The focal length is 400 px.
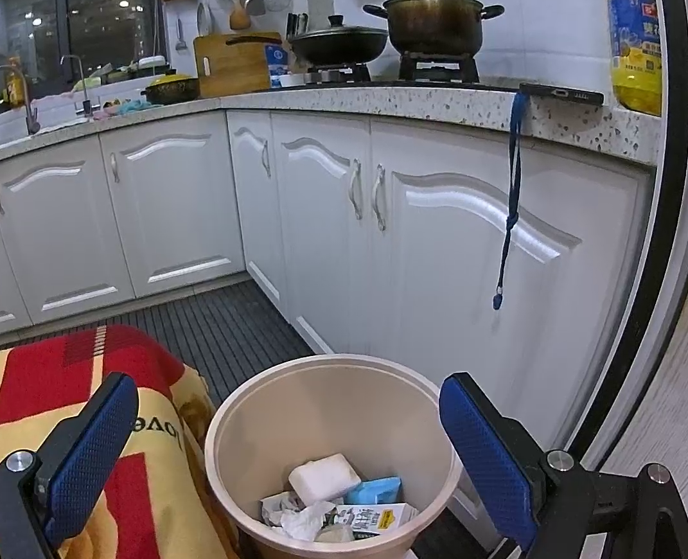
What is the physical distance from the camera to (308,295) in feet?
3.420

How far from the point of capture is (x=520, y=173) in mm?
370

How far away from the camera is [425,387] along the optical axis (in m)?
0.443

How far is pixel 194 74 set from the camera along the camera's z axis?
1.544 m

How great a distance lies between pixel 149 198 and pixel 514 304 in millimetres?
1236

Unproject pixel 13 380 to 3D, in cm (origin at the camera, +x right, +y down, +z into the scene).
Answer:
(-36.3, 11.9, 32.1)

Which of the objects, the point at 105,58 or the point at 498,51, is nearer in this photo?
the point at 498,51

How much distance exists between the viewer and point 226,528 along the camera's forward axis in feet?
1.020

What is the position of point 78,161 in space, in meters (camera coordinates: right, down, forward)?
(-0.874, -0.399, 1.071)

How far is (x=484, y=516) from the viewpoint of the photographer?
572 millimetres

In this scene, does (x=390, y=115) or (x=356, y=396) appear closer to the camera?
(x=356, y=396)

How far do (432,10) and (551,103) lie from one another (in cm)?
53.1

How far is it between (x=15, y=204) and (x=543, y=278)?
147.0 cm

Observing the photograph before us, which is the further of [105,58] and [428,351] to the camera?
[105,58]

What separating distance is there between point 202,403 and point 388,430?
10.69 inches

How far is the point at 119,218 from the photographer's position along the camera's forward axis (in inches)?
48.28

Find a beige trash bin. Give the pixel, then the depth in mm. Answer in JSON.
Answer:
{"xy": [428, 430], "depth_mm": 443}

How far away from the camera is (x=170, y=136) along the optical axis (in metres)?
1.214
